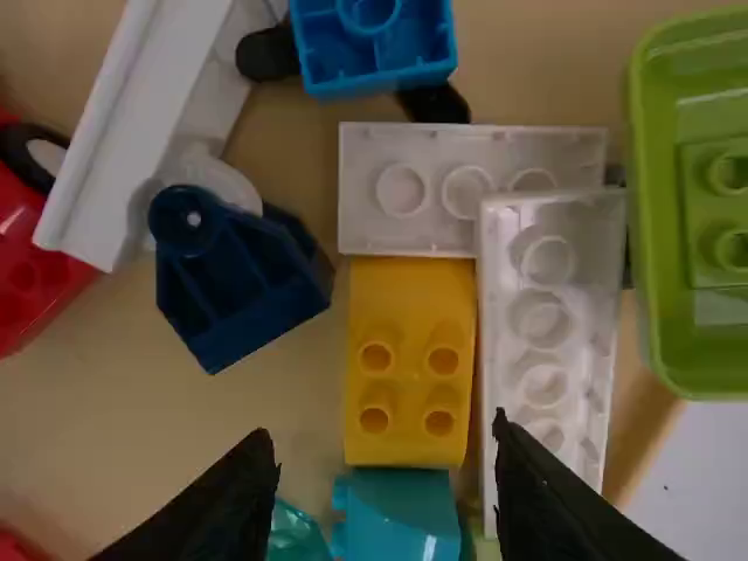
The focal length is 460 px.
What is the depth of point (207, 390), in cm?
13.8
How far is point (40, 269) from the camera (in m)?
0.11
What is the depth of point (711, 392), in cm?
7.7
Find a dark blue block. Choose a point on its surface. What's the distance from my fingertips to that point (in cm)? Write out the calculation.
Where the fingertips would meet: at (386, 450), depth ≈ 9.5 cm
Dark blue block: at (239, 285), depth ≈ 9.8 cm
Ahead = object depth - fingertip depth = 9.8 - 9.5 = 0.3 cm
Right of the fingertips ≈ -3.2 cm
Down from the fingertips ≈ -3.4 cm
Total distance = √(ahead² + right² + down²) = √(0.3² + (-3.2)² + (-3.4)²) = 4.7 cm
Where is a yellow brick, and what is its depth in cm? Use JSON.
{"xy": [410, 364], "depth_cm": 11.4}
